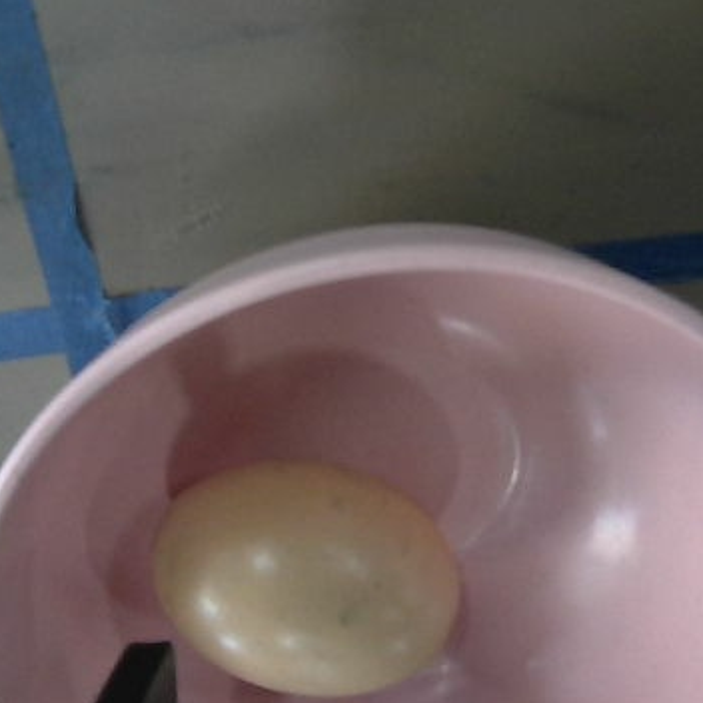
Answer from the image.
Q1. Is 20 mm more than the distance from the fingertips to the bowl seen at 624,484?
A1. No.

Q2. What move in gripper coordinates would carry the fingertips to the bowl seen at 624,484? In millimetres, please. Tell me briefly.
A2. Move 36 mm right, 26 mm up and 21 mm forward.

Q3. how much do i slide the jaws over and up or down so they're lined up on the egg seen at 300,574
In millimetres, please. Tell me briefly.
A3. Roughly 26 mm left and 13 mm up.

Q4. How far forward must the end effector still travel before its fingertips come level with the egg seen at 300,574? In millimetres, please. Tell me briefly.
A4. Around 8 mm to go.

